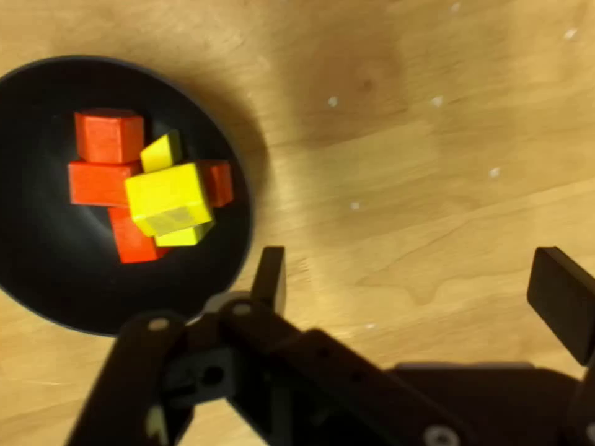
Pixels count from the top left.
Input: Report the point-to-point distance between the tilted yellow block located at (165, 192) and point (224, 379). In mm, please.
Output: roughly 187 mm
Input: Report the point-to-point distance between point (434, 246) and point (411, 173). In mm, please.
Output: roughly 63 mm
Input: Report the point-to-point distance between point (568, 333) and point (193, 36). In mm, please.
Output: roughly 271 mm
